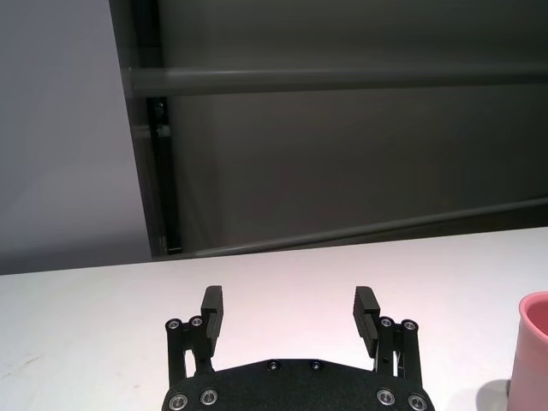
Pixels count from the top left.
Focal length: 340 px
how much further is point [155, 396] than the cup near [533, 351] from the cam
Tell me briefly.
By about 0.055 meters.
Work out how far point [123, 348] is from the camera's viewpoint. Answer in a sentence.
Its depth is about 0.291 meters.
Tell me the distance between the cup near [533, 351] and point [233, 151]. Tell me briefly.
Close to 0.733 meters.
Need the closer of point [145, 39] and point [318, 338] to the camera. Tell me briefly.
Point [318, 338], I think.
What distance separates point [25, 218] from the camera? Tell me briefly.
About 0.439 meters.
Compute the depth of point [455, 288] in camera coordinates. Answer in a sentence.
The depth is 0.368 meters.
